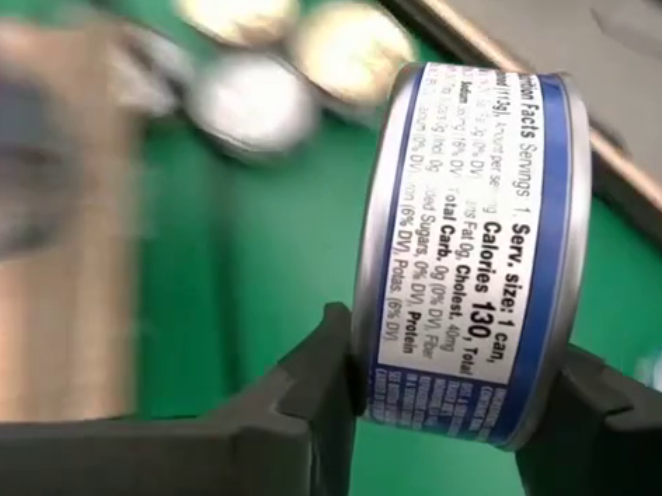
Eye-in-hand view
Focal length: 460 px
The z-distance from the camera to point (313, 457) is 6.2cm.
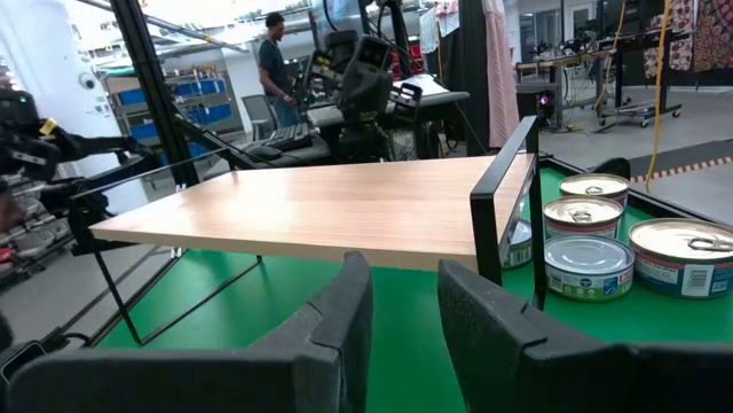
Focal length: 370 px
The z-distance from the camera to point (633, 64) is 441.9cm.
